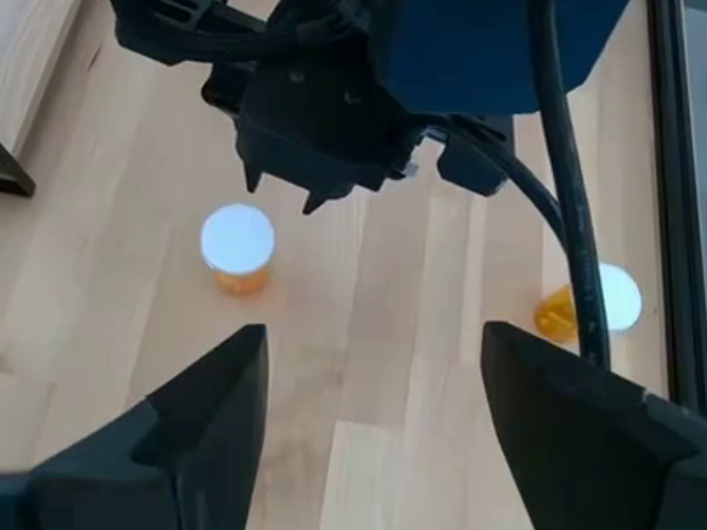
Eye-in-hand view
Seen through the back of a slide of this image, which side holds the white cap at (238, 231), left or right?
right
Is the white cap at (238, 231) closer to the image's left edge than to its right edge?
yes
